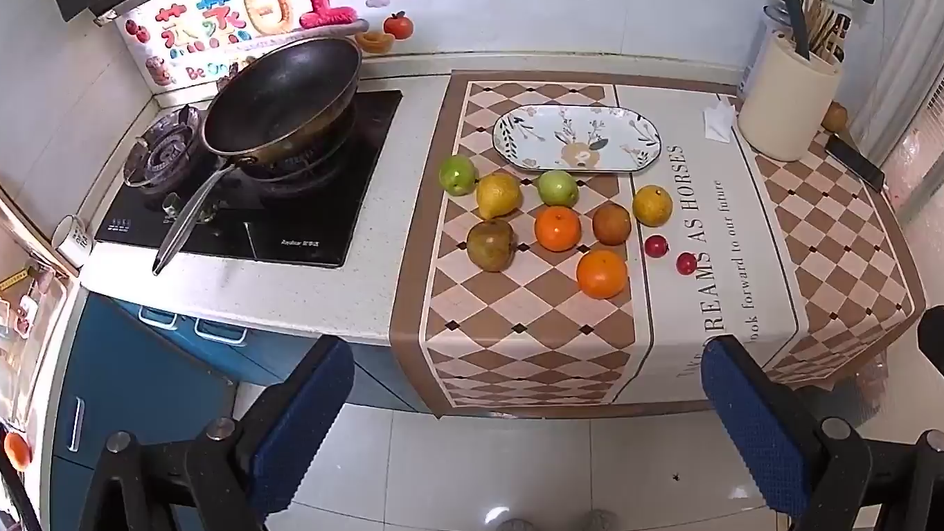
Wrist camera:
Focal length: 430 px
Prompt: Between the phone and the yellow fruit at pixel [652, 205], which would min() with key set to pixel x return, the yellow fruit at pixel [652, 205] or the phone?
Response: The yellow fruit.

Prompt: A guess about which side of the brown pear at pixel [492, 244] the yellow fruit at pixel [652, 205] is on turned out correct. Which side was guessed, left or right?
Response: Right.

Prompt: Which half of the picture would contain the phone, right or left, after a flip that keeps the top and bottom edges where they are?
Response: Left.

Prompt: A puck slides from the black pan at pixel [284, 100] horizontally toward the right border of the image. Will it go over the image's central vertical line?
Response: Yes.

